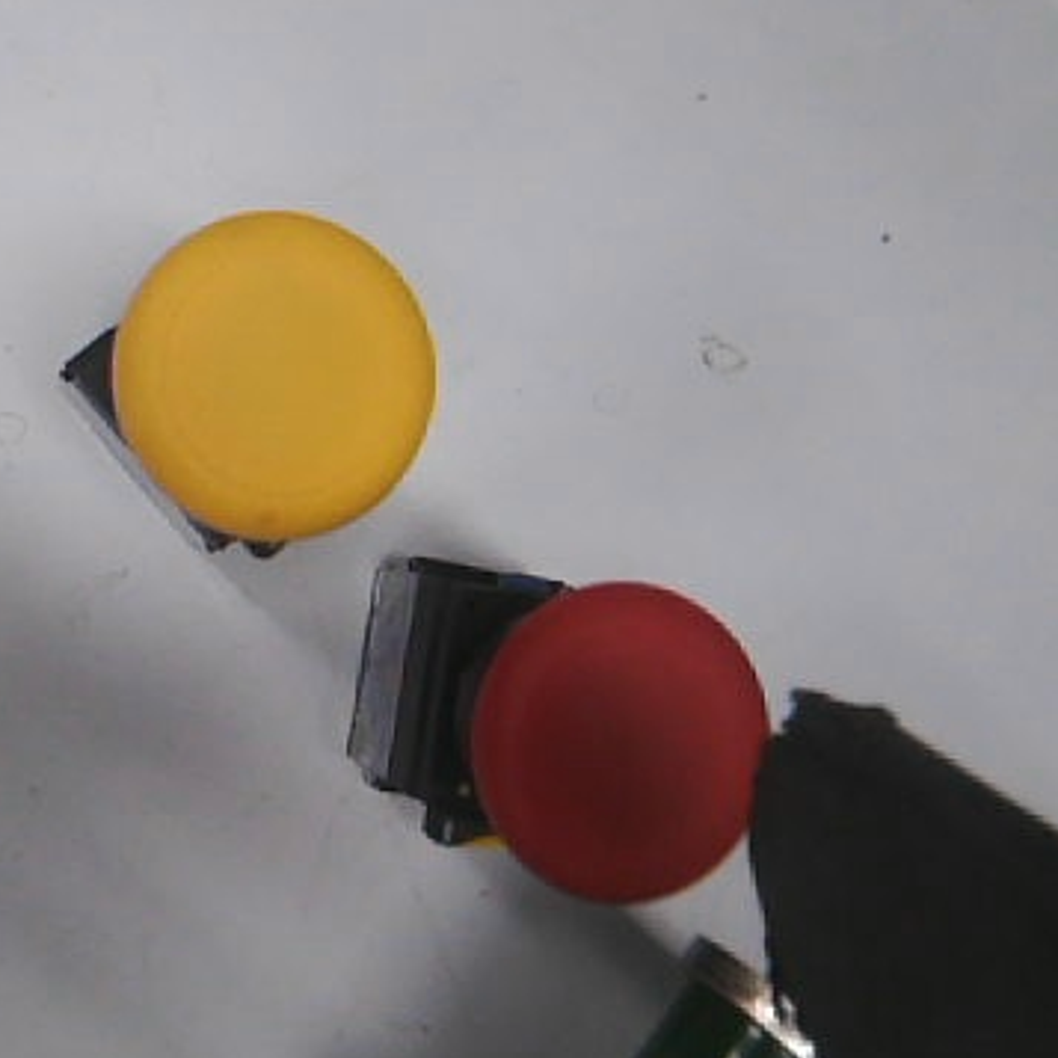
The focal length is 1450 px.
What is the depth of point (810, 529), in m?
0.267
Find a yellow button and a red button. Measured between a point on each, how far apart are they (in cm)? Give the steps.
Yellow button: pixel (277, 360), depth ≈ 16.9 cm
Red button: pixel (617, 730), depth ≈ 17.8 cm
Gap across the image ≈ 6.1 cm
Depth gap = 17.8 − 16.9 = 0.9 cm
Total distance = √(gap across the image² + depth gap²) = √(6.1² + 0.9²) = 6.2 cm
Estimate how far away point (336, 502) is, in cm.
17.1
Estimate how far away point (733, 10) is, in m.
0.268
